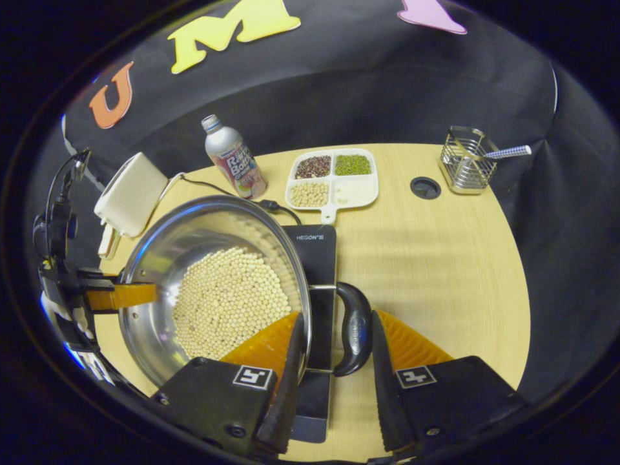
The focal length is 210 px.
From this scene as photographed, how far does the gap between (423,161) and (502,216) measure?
0.187m

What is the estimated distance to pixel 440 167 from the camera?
311 millimetres

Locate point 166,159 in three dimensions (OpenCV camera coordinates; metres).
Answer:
(-0.516, -0.293, 0.562)

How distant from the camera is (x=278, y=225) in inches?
6.53

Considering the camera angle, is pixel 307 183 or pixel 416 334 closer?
pixel 416 334

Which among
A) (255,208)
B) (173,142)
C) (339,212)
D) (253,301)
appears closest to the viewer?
(255,208)

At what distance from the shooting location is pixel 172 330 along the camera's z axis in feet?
0.689

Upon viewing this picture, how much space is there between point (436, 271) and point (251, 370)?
0.791ft

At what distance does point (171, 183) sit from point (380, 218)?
60.0 cm

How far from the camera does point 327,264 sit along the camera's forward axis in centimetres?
22.5

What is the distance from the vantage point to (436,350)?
0.077 meters

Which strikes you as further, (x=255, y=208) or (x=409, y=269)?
(x=409, y=269)

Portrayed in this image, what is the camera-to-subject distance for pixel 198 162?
23.25 inches

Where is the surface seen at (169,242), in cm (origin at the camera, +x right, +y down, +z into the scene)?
(-18.8, 1.3, 23.0)

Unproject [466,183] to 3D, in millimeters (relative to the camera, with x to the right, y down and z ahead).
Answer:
(240, -90, 249)

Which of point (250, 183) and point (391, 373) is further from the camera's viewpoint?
point (250, 183)

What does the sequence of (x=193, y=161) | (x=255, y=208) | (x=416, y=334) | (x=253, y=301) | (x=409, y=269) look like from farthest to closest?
(x=193, y=161) → (x=409, y=269) → (x=253, y=301) → (x=255, y=208) → (x=416, y=334)

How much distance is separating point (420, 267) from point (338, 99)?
0.437m

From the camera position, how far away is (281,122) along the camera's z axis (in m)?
0.461

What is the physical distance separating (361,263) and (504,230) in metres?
0.242

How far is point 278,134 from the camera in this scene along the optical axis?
0.497 meters

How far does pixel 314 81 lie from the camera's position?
347mm

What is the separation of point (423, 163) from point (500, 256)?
230 millimetres
